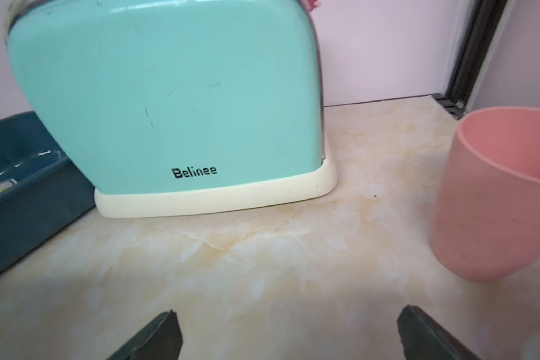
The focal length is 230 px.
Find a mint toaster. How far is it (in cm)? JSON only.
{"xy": [166, 97], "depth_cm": 19.7}
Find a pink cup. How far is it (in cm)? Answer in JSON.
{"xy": [522, 191], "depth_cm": 12.6}
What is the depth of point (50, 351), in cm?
18.9
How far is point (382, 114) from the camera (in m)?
0.41
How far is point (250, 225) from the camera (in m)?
0.26
